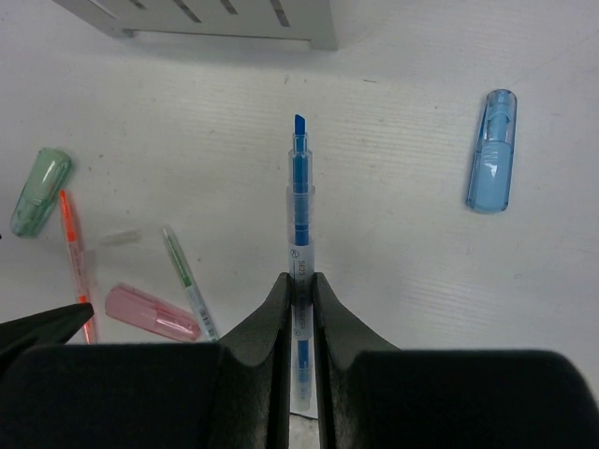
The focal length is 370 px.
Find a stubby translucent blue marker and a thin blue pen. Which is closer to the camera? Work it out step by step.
Stubby translucent blue marker: at (493, 164), depth ~ 25.3 cm
Thin blue pen: at (298, 187), depth ~ 12.0 cm
Depths: 12.0 < 25.3
Closer to the camera: thin blue pen
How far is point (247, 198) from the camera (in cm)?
29.5
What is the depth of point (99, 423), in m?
0.03
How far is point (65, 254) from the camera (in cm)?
32.5
